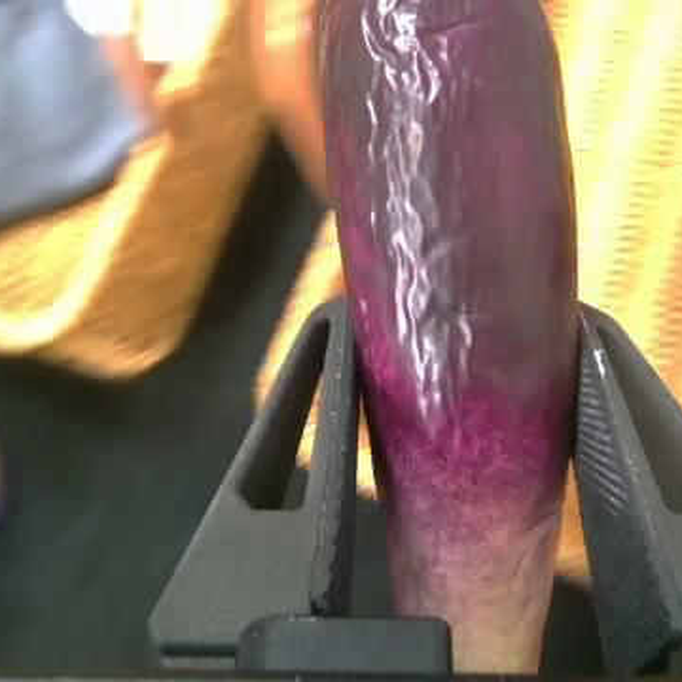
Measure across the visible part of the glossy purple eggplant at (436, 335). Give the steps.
Real span ≈ 3.7 cm
Endpoints: (359, 343), (575, 321)
Apparent span = √((575 - 359)² + (343 - 321)²) = 217 px
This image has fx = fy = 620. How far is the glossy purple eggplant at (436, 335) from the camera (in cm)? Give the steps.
Depth = focal length · real span / apparent span = 620 · 3.7 / 217 = 10.6 cm
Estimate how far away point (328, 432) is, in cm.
9.4
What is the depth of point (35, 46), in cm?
30.4
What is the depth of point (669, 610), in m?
0.071
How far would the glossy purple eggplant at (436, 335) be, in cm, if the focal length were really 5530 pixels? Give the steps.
Depth = focal length · real span / apparent span = 5530 · 3.7 / 217 = 94.3 cm
